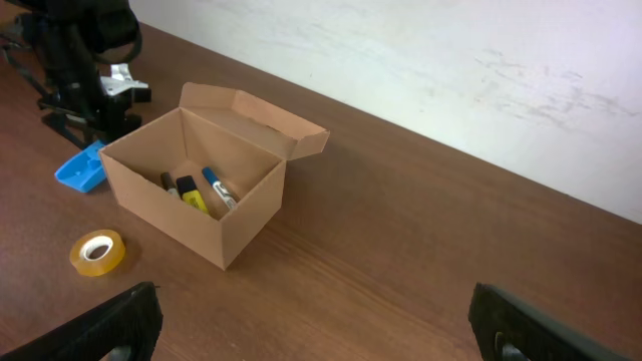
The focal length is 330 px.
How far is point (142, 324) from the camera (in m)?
0.085
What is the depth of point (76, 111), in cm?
43.6
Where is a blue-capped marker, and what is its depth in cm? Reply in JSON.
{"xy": [224, 194], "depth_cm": 49.2}
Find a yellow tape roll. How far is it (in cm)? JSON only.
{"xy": [92, 265], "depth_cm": 38.2}
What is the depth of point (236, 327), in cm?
37.5
